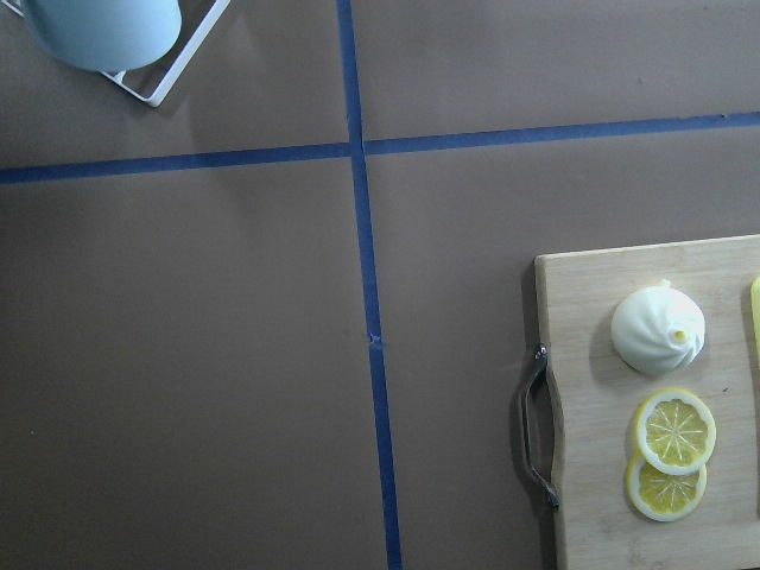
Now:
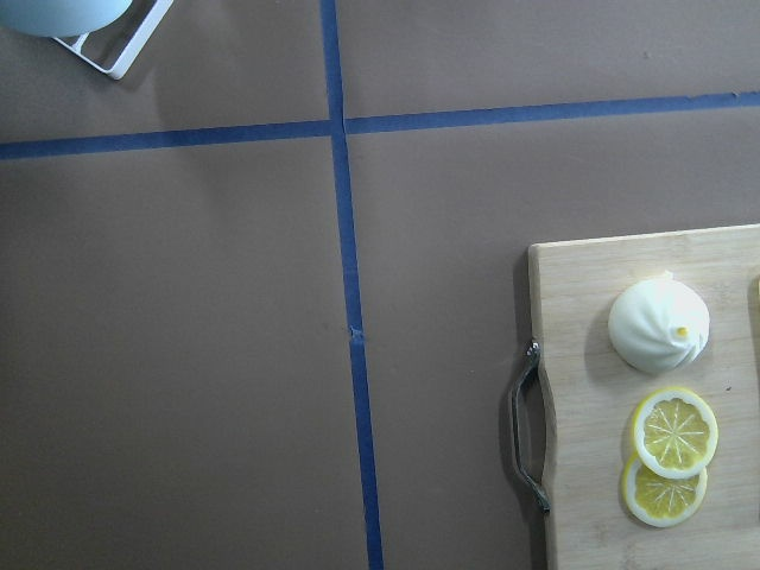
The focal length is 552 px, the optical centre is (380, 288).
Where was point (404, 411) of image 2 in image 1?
[420, 413]
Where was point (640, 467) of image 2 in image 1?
[643, 464]
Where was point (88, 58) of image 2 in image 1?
[129, 88]
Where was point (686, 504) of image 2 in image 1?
[688, 499]
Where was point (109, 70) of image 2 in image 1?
[148, 98]
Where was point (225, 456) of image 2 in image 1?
[252, 456]
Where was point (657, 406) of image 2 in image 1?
[658, 406]
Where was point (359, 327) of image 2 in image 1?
[378, 333]
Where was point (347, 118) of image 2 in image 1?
[365, 140]
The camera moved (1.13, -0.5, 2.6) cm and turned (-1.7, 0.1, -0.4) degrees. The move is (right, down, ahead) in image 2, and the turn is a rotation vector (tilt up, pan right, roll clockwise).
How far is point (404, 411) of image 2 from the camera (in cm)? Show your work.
Match in image 1: (420, 413)
Lens distortion: small
Corrected for the turn = (420, 413) rotated by (1.7, -0.1, 0.4) degrees = (418, 396)
Disparity in y = 396 - 411 = -15 px
Pixels from centre = 396 - 288 = 108 px
Depth = (focal length · move down - pixels from centre · move ahead) / disparity = (552 · (-0.5) - 108 · 2.6) / (-15) = (-276 - 280.8) / (-15) = -556.8 / (-15) = 37.1 cm
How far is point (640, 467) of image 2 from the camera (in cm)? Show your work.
Match in image 1: (643, 464)
Lens distortion: small
Corrected for the turn = (643, 464) rotated by (1.7, -0.1, 0.4) degrees = (638, 448)
Disparity in y = 448 - 467 = -19 px
Pixels from centre = 448 - 288 = 160 px
Depth = (focal length · move down - pixels from centre · move ahead) / disparity = (552 · (-0.5) - 160 · 2.6) / (-19) = (-276 - 416) / (-19) = -692 / (-19) = 36.4 cm
